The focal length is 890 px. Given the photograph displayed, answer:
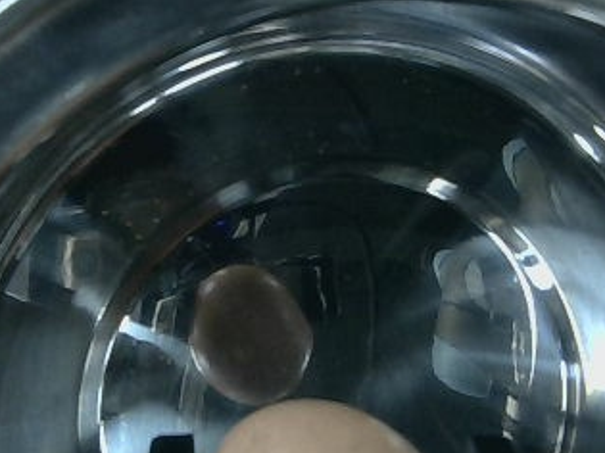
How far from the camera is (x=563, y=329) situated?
255 mm

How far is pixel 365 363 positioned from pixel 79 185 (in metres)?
0.094

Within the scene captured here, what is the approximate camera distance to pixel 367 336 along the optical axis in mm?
251

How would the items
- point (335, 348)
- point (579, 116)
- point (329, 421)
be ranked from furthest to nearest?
1. point (335, 348)
2. point (579, 116)
3. point (329, 421)

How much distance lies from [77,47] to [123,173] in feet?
0.255

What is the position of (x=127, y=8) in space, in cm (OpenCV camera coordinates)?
(-3.1, -3.8, 15.2)

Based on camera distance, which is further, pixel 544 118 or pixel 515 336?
pixel 515 336

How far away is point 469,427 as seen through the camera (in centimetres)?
25.2

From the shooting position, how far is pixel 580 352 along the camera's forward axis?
254mm

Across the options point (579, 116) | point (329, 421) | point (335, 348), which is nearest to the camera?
point (329, 421)

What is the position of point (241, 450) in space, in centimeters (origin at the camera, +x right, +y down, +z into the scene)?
(-1.0, 3.7, 15.0)

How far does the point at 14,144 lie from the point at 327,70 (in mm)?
92

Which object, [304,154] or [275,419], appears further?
[304,154]

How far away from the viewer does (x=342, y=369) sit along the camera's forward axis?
0.821 feet

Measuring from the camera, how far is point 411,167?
24.8 centimetres

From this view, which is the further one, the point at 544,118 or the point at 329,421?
the point at 544,118

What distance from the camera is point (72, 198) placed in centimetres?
21.6

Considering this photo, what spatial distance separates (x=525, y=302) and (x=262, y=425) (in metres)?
0.124

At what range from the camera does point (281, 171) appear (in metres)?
0.244

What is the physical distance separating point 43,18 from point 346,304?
5.13 inches

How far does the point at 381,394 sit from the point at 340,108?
81mm

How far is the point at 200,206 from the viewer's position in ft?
0.793

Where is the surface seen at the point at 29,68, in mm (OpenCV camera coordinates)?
(-48, -28, 151)
